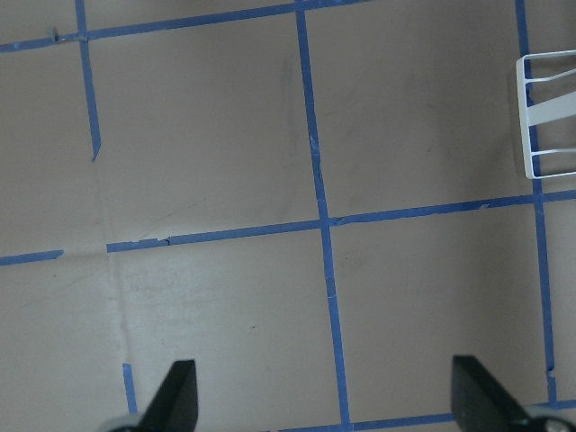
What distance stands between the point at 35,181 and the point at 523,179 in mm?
548

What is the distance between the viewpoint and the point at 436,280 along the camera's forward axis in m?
0.472

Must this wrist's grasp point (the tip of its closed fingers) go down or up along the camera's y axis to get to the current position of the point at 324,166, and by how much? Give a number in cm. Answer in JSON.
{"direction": "up", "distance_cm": 11.4}

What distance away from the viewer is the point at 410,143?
463 mm

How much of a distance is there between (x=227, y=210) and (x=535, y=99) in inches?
14.22

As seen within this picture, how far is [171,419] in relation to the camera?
0.378 ft

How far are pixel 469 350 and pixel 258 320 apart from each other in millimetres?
242

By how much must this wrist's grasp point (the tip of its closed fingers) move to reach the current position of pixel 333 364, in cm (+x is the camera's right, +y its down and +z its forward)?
(3.8, 11.3, 32.1)

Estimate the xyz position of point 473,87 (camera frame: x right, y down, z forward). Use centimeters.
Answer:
(20.1, -14.0, 45.7)

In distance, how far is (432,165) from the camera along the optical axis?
464 mm

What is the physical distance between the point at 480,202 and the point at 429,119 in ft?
0.353

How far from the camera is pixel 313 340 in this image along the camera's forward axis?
1.574ft

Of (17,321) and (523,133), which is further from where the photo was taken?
(17,321)

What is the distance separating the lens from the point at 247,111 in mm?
465

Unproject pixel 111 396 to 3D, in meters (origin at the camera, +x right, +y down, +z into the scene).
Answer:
(-0.210, 0.212, 0.491)

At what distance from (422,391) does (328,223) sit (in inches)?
8.73

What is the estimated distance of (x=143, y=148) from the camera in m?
0.471

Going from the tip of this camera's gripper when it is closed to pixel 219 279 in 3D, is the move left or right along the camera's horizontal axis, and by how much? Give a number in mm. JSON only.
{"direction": "left", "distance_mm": 93}

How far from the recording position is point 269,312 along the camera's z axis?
1.572 ft

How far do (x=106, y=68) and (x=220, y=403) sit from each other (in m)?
0.403

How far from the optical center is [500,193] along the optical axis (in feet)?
1.521

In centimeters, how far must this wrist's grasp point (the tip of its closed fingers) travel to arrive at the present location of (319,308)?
32.1

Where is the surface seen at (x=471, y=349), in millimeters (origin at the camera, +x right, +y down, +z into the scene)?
(206, 152, 475)
